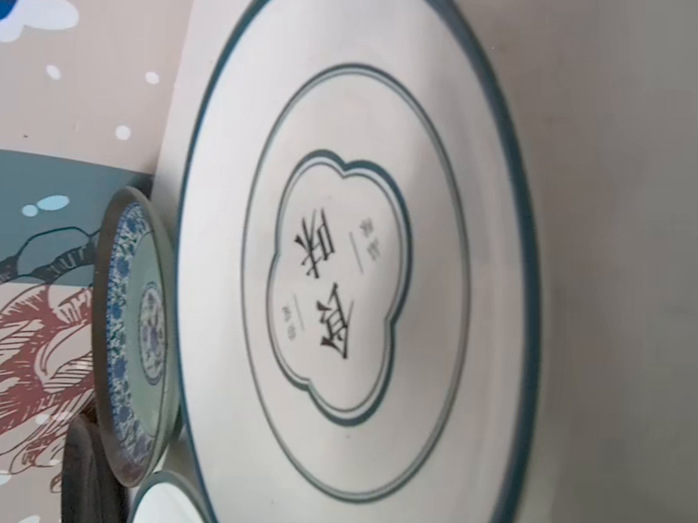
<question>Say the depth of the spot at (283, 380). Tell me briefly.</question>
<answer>18.0 centimetres.</answer>
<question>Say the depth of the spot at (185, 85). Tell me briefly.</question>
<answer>About 28.4 centimetres.</answer>
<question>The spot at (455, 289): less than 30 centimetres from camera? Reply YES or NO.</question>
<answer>YES</answer>
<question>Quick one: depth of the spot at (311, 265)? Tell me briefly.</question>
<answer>Looks like 16.5 centimetres.</answer>
